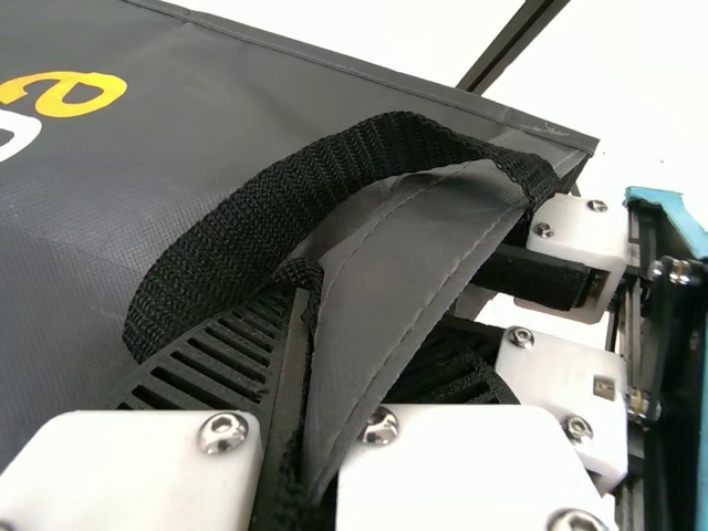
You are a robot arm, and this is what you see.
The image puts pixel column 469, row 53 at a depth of 41.2 centimeters.
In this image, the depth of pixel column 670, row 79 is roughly 49.9 centimeters.
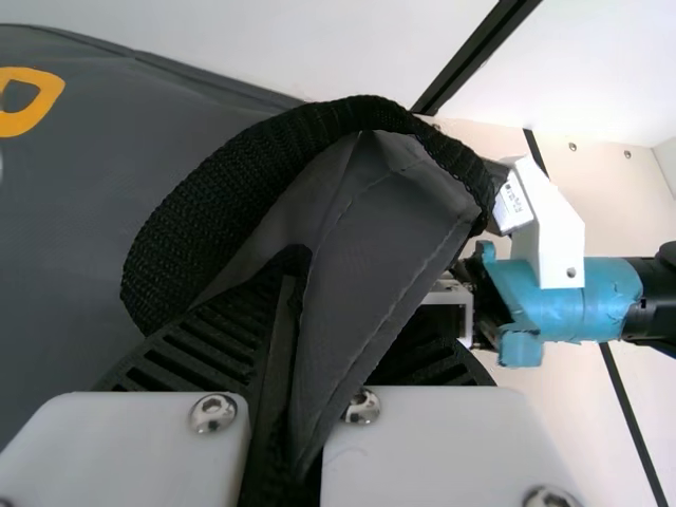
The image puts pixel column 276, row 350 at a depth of 9.0 centimeters.
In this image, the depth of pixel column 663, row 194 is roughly 64.5 centimeters.
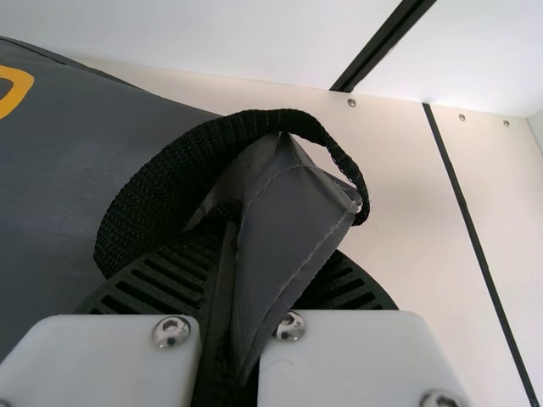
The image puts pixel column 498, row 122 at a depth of 63.4 centimeters.
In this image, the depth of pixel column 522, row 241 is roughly 53.2 centimeters.
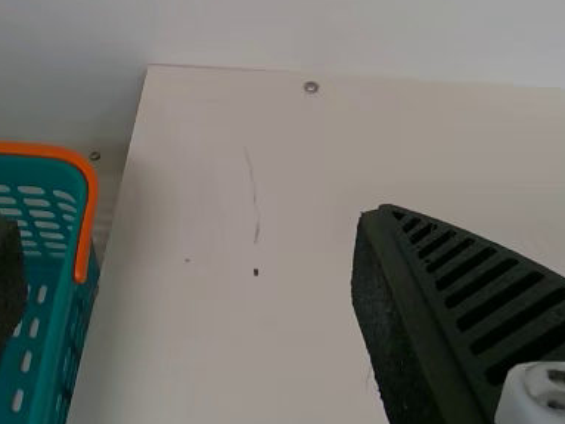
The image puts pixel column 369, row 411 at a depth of 47.5 centimeters.
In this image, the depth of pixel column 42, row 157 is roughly 54.3 centimeters.
